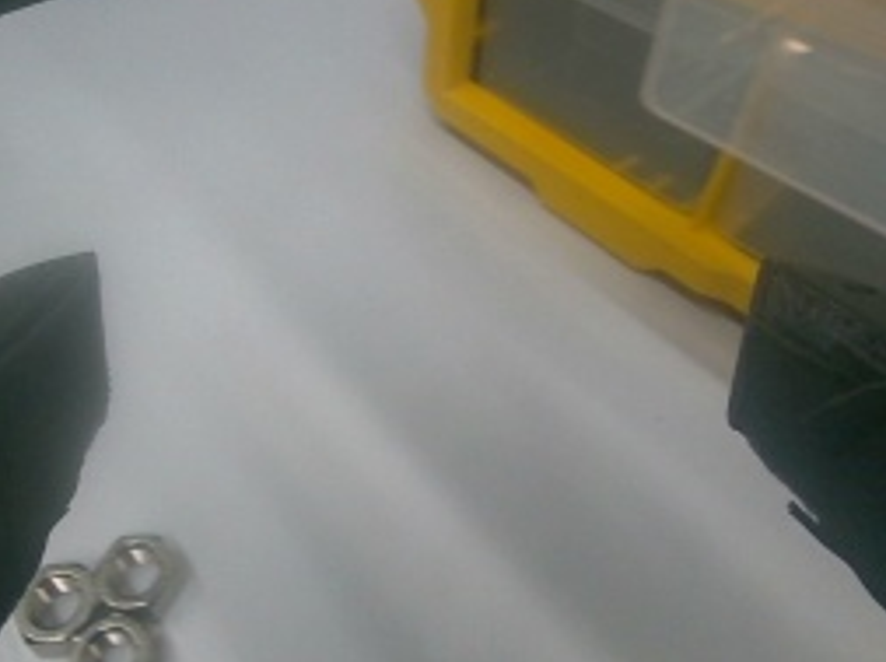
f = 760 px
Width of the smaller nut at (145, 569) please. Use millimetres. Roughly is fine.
approx. 22 millimeters
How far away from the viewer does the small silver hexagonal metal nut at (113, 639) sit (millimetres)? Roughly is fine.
approx. 208 millimeters
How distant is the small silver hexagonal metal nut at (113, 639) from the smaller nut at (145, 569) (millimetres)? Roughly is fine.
approx. 20 millimeters
